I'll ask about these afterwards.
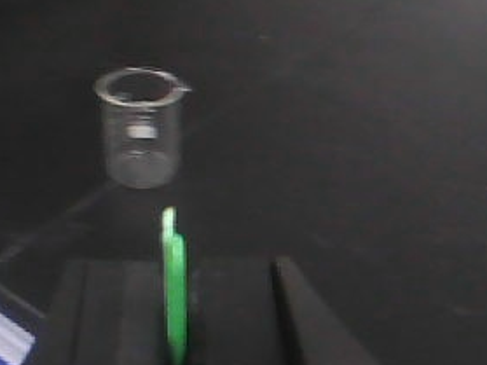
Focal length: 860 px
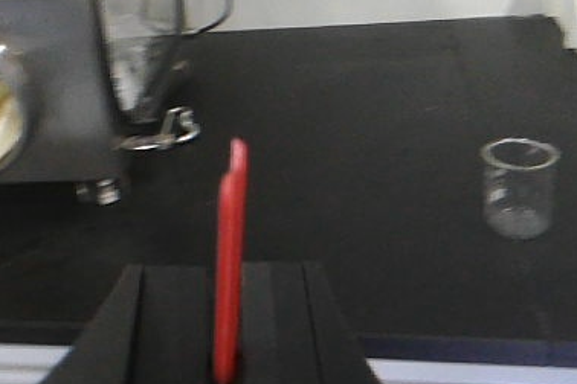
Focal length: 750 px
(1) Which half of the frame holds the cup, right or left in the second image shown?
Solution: right
